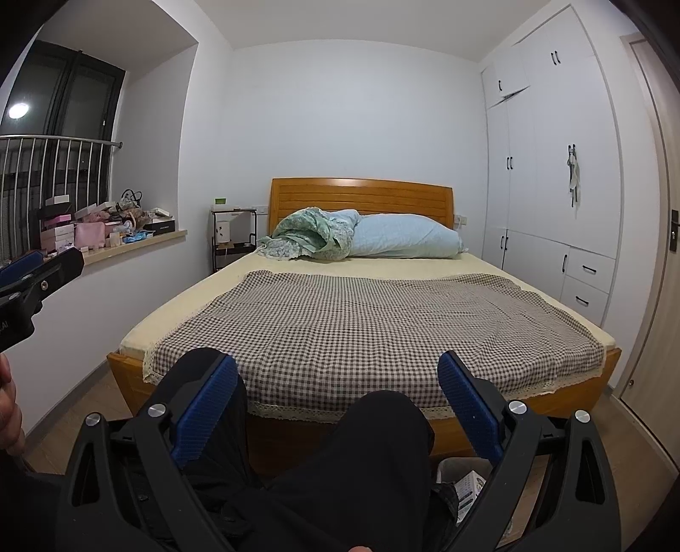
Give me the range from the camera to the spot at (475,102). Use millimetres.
Around 2063 mm.
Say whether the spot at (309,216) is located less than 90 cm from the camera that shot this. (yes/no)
no
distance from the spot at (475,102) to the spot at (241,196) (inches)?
Straight line: 106.1 in.
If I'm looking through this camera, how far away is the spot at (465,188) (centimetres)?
It's 233.0 cm away.
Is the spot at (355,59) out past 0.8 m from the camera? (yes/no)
yes
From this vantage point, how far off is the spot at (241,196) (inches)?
Around 91.5 in.
